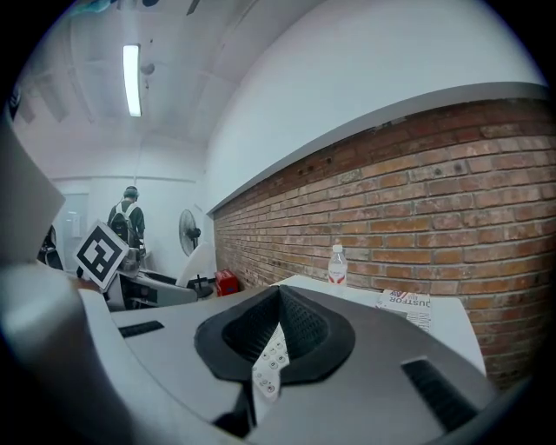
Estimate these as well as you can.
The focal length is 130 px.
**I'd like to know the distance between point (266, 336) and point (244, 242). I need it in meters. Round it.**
1.4 metres

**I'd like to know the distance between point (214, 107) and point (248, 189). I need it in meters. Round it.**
1.9 metres

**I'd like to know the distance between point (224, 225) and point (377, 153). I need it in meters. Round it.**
2.0 metres

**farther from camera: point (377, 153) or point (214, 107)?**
point (214, 107)

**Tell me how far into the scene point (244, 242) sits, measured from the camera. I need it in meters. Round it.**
1.4 metres

